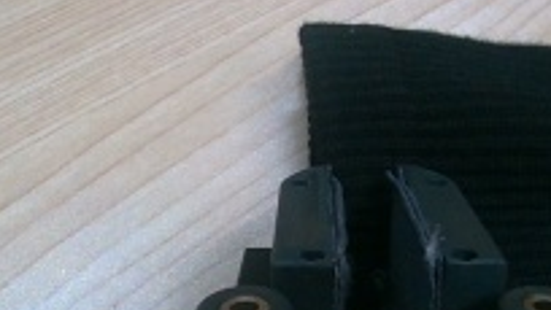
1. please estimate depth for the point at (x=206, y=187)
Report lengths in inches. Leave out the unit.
4.9
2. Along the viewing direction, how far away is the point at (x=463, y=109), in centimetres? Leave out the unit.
11.0
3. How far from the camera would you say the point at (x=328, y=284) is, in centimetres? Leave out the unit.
7.4
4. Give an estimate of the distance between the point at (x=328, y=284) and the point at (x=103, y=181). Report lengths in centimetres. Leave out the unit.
6.9
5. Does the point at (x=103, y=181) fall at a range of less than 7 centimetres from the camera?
No.
